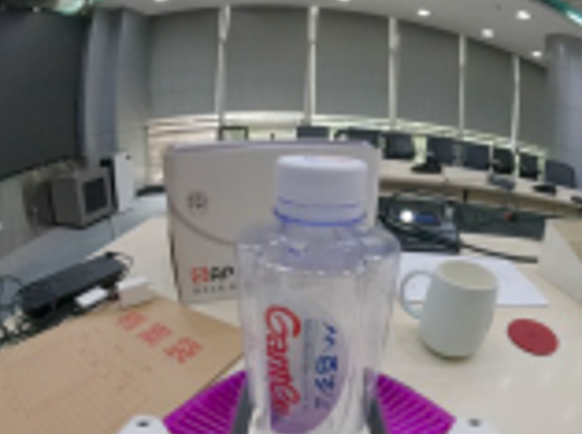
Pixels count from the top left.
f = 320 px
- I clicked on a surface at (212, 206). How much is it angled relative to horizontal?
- Around 90°
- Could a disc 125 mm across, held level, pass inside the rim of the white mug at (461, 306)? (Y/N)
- N
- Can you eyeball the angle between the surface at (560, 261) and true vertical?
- Around 2°
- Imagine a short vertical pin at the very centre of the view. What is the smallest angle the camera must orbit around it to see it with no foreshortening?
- Around 16°
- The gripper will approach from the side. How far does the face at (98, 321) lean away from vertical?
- Around 90°
